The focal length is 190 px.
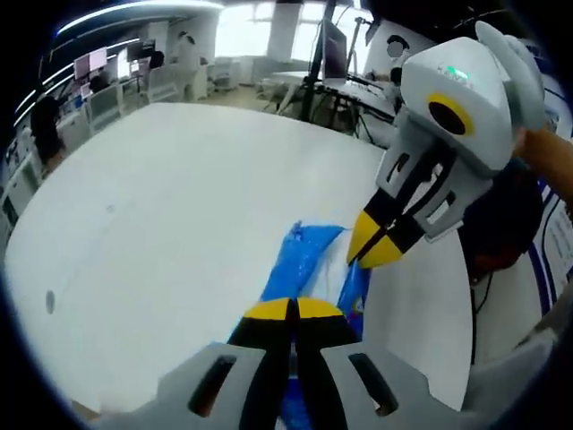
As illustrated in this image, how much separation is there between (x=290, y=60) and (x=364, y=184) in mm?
4431

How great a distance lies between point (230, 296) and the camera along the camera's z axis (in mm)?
164

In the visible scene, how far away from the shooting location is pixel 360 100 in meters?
0.47

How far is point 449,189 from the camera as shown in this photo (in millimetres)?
93

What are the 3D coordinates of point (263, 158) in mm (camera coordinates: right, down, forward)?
(-54, -101, 333)

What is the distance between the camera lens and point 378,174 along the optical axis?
5.20 inches

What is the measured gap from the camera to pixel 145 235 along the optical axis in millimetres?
186

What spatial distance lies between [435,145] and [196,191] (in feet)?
0.94

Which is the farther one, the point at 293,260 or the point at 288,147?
the point at 288,147

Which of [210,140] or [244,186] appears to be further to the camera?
[210,140]

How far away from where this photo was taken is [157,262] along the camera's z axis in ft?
0.55

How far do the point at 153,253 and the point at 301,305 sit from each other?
0.614ft

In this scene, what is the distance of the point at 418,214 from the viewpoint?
109mm

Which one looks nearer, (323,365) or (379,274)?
(323,365)

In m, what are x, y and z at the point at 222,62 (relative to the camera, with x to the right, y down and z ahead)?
(-1.568, -3.334, 2.964)

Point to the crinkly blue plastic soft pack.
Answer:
(300,255)

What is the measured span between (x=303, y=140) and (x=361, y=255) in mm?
333

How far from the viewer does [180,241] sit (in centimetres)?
19.3
